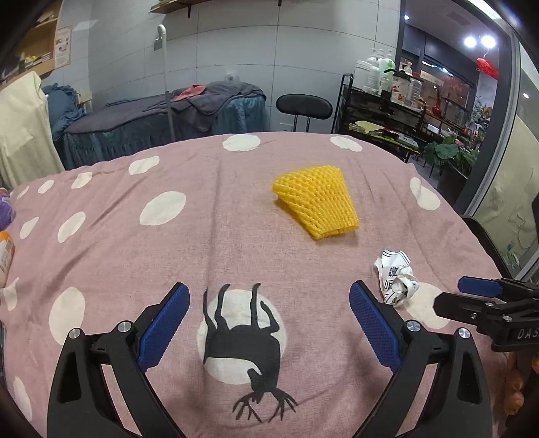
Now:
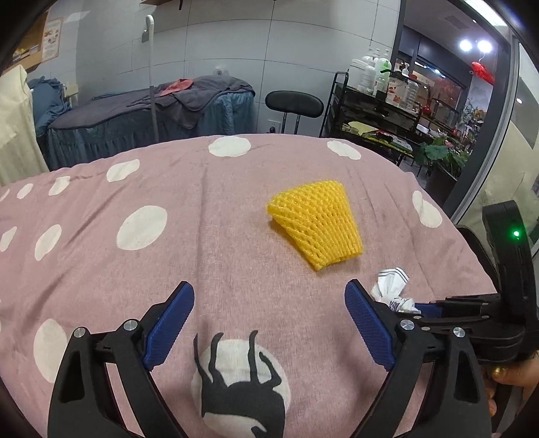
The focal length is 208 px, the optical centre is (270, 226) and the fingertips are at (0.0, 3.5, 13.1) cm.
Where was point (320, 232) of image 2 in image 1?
[318, 206]
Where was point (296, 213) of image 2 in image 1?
[297, 190]
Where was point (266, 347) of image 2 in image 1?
[267, 297]
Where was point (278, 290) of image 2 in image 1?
[280, 254]
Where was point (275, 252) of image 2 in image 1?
[279, 224]
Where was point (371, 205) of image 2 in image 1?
[369, 189]
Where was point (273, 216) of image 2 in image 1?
[277, 195]
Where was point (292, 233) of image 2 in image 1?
[293, 207]
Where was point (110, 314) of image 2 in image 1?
[130, 277]
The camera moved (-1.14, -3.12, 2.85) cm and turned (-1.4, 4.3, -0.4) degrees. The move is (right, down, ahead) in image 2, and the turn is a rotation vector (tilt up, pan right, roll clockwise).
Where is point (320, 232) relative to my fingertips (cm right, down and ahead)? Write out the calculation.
Same point in image 1: (318, 206)
Lens distortion: small
Without the rotation = (318, 206) rotated by (1.4, -4.3, 0.4) degrees = (302, 201)
Parallax in y = 201 - 232 = -31 px
Pixels from centre = 201 - 226 = -25 px
Depth = (focal length * move down - pixels from centre * move ahead) / parallax = (208 * (-3.12) - (-25) * 2.85) / (-31) = (-648.96 - (-71.25)) / (-31) = -577.71 / (-31) = 18.6 cm
Right of the camera = (x - centre x) * depth / focal length = (320 - 270) * 18.6 / 208 = 4.5 cm
Down from the camera = (y - centre y) * depth / focal length = (232 - 226) * 18.6 / 208 = 0.5 cm
Offset = (right, down, depth) - fingertips = (4.5, 0.5, 18.6) - (0.0, 3.5, 13.1) = (4.5, -3.0, 5.5) cm
Is that point where the fingertips would close? no
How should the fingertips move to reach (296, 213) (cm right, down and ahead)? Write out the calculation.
Same point in image 1: (297, 190)
Lens distortion: small
Without the rotation = (297, 190) rotated by (1.4, -4.3, 0.4) degrees = (282, 185)
Parallax in y = 185 - 213 = -28 px
Pixels from centre = 185 - 226 = -41 px
Depth = (focal length * move down - pixels from centre * move ahead) / parallax = (208 * (-3.12) - (-41) * 2.85) / (-28) = (-648.96 - (-116.85)) / (-28) = -532.11 / (-28) = 19.0 cm
Right of the camera = (x - centre x) * depth / focal length = (296 - 270) * 19.0 / 208 = 2.4 cm
Down from the camera = (y - centre y) * depth / focal length = (213 - 226) * 19.0 / 208 = -1.2 cm
Offset = (right, down, depth) - fingertips = (2.4, -1.2, 19.0) - (0.0, 3.5, 13.1) = (2.4, -4.7, 5.9) cm
Is that point where the fingertips would close? no
